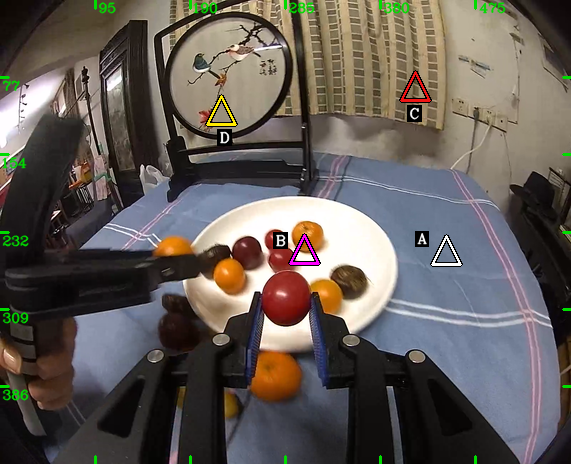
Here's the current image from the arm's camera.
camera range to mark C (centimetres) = 60.3
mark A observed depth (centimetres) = 27.1
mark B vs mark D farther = mark D
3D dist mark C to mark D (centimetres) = 77.5
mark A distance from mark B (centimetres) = 22.0
